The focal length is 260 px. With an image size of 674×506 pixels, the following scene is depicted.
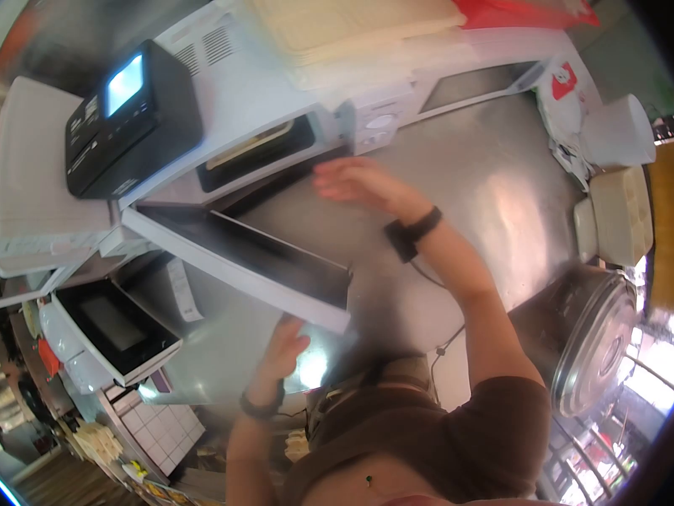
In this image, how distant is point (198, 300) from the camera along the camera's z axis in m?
0.59

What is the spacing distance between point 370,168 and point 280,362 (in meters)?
0.30

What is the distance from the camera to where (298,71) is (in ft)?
0.80

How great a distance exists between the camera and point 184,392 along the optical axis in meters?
0.61

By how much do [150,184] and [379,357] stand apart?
55.7 centimetres

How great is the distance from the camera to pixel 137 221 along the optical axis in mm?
286

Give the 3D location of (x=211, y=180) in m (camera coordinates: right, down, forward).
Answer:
(-0.260, -0.151, 0.482)

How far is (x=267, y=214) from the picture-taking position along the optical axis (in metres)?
0.56

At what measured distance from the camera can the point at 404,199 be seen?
0.36m

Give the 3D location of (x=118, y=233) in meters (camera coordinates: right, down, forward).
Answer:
(-0.349, -0.026, 0.308)

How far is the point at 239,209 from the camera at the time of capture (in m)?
0.54

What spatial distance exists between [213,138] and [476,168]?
0.52m

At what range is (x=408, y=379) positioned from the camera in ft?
1.47

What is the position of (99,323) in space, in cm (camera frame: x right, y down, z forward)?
(-57.5, 18.9, 41.9)

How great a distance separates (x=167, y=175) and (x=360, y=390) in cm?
47.5

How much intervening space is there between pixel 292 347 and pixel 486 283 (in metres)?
0.28

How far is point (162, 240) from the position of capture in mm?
288
